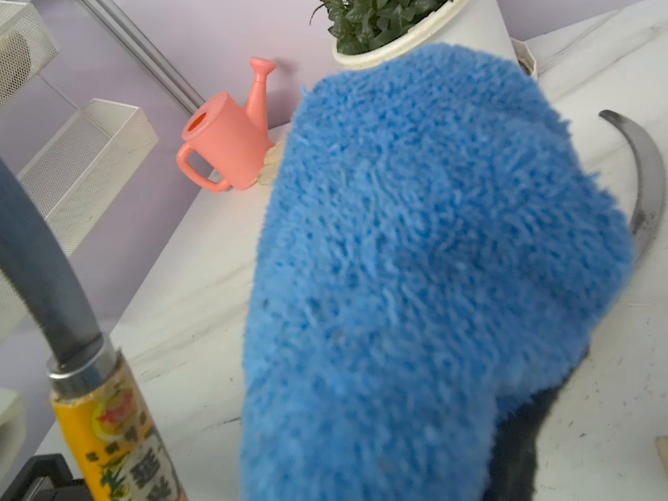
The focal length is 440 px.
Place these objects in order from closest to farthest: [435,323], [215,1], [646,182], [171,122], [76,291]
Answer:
[435,323], [76,291], [646,182], [215,1], [171,122]

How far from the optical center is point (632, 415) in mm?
246

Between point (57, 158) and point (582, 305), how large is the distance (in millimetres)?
751

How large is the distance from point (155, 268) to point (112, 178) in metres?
0.176

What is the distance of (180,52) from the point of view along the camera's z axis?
2.480 ft

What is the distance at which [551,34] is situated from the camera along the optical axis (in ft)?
1.483

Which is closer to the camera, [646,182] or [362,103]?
[362,103]

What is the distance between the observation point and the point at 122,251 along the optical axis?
76.2 cm

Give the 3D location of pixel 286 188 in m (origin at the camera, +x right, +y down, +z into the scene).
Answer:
(-0.007, -0.009, 0.068)

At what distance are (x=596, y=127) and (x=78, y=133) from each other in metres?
0.697

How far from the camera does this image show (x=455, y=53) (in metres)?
0.071

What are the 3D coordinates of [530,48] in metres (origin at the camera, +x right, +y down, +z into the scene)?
(0.221, -0.212, 0.460)

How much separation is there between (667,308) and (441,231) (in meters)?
0.276

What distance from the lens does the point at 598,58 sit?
0.392 meters

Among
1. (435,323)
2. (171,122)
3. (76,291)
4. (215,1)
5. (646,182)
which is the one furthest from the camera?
(171,122)

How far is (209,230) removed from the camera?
69.9 cm

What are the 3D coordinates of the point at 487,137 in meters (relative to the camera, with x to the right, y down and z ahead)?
(0.022, -0.015, 0.061)

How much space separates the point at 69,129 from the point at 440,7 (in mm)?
593

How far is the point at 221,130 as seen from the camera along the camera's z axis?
0.634 m

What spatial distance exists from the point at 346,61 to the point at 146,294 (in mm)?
501

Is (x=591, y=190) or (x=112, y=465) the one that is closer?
(x=591, y=190)

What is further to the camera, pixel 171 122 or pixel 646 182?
pixel 171 122

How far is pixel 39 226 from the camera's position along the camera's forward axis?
0.387ft
